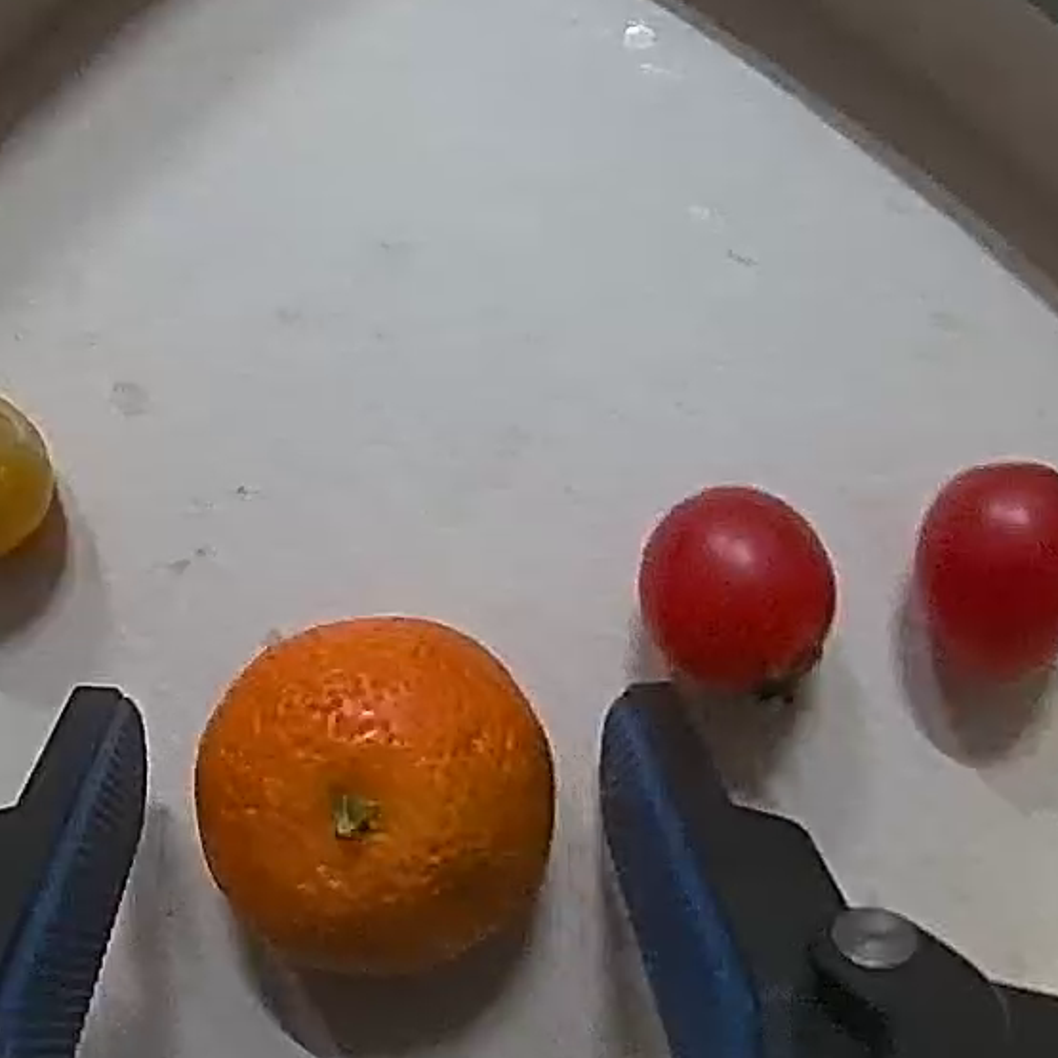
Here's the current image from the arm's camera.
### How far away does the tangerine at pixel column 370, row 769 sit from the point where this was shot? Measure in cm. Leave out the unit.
10.4

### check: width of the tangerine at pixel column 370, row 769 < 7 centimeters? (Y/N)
Y

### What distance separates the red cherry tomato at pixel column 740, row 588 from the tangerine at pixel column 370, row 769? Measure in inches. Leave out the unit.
1.6

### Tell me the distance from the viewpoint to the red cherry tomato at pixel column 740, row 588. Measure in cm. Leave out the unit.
11.4

